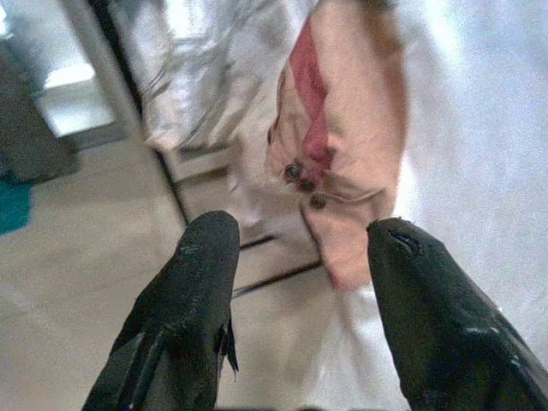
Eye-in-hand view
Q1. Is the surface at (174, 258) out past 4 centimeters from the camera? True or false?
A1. True

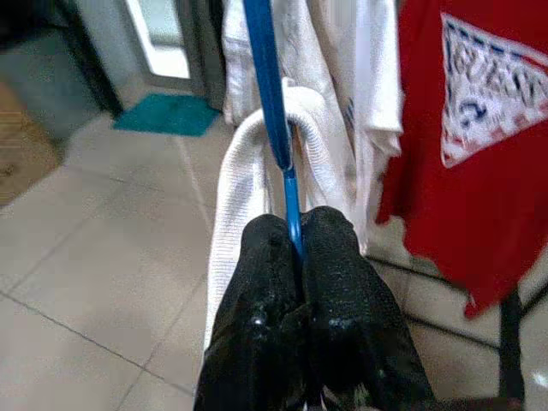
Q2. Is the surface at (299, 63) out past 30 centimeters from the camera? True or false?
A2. True

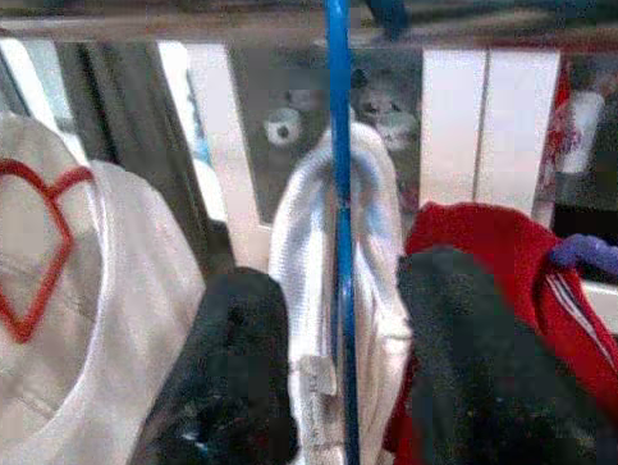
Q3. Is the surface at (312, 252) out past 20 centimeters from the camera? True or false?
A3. False

